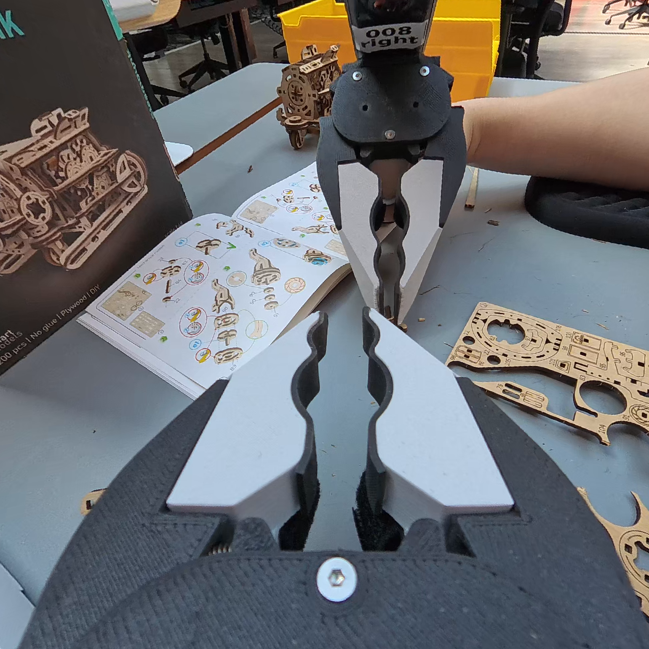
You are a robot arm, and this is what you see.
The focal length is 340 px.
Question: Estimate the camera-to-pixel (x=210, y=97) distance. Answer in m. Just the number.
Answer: 0.608

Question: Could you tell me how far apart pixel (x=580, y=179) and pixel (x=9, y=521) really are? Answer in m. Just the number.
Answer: 0.457

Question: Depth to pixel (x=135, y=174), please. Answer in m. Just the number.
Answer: 0.270

